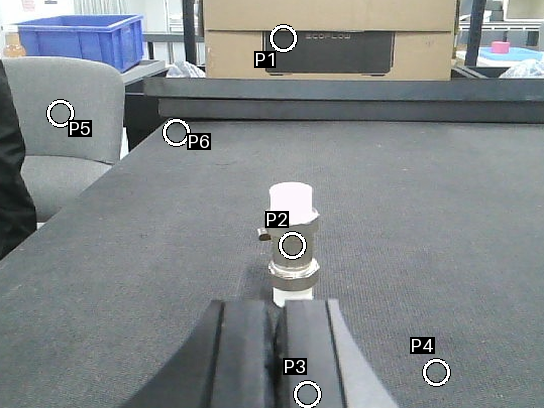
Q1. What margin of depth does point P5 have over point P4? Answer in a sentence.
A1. Behind point P4, at a greater camera distance, sits point P5, by 911 millimetres.

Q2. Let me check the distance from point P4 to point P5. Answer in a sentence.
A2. The 3D distance between point P4 and point P5 comes to 1162 millimetres.

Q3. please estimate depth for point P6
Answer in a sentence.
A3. The camera is separated from point P6 by 895 millimetres.

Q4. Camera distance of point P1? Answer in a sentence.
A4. The estimated depth of point P1 from the camera is 1042 millimetres.

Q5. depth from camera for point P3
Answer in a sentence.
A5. The camera sees point P3 at a depth of 77 millimetres.

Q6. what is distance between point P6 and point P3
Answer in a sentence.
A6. The straight-line distance between point P6 and point P3 is 852 millimetres.

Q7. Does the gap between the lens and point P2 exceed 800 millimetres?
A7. No.

